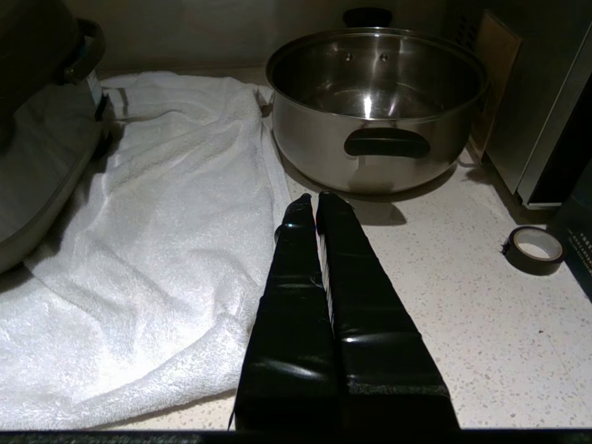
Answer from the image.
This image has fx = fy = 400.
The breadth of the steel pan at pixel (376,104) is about 213 mm.
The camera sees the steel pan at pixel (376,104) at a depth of 559 mm.
